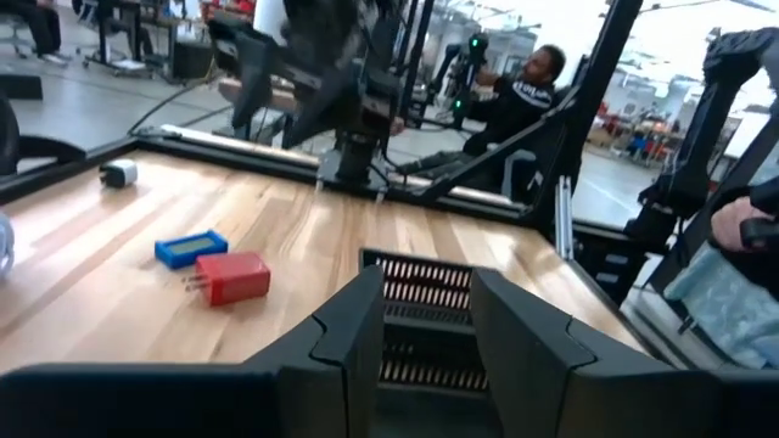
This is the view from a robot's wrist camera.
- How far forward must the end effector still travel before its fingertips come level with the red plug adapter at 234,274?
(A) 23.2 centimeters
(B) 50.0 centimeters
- (A) 23.2 centimeters
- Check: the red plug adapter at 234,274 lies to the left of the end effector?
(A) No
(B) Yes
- (B) Yes
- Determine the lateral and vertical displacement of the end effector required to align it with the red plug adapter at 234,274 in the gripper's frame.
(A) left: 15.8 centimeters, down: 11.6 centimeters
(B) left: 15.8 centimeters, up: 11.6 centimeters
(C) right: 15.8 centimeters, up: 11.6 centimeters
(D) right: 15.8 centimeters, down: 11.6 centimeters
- (A) left: 15.8 centimeters, down: 11.6 centimeters
